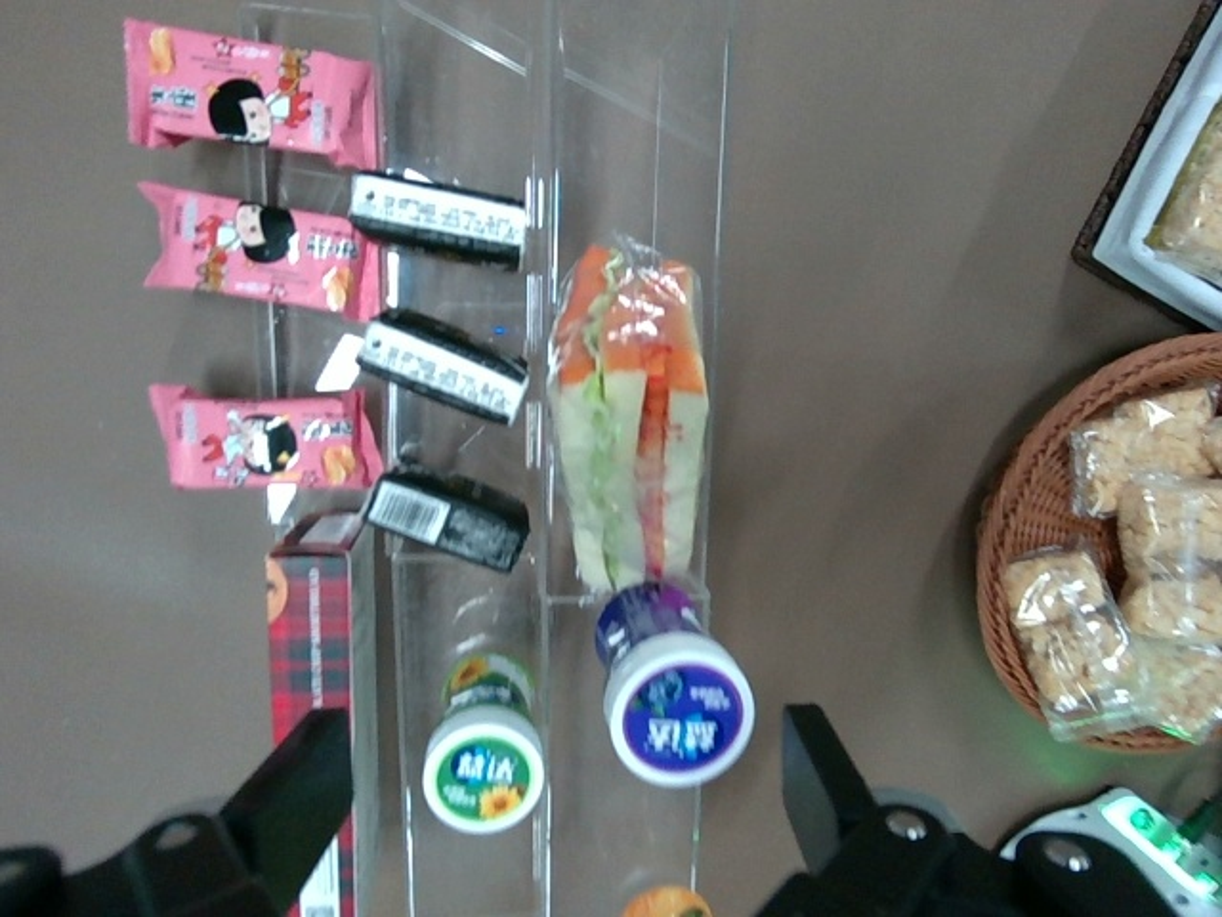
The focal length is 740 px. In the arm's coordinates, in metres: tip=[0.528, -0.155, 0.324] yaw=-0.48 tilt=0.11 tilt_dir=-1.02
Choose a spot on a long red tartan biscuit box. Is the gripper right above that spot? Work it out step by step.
Long red tartan biscuit box: at (319, 572)
Where the gripper would land: (564, 531)
Gap right in the picture ≈ -0.121 m
Gap up in the picture ≈ -0.037 m
Picture right, in the arm's axes = (cos(yaw), sin(yaw)) = (cos(-0.48), sin(-0.48)) = (0.887, -0.462)
Picture up, in the arm's axes = (-sin(yaw), cos(yaw)) = (0.462, 0.887)
Move = gap right × picture right + gap up × picture up = -0.121 × (0.887, -0.462) + (-0.037) × (0.462, 0.887) = (-0.124, 0.023) m
Goal = tip + move = (0.528, -0.155) + (-0.124, 0.023) = (0.404, -0.132) m
Distance to move = √((-0.124)² + 0.023²) = 0.126 m
Lined up (within 0.02 m)? 0.126 ≥ 0.02, so no
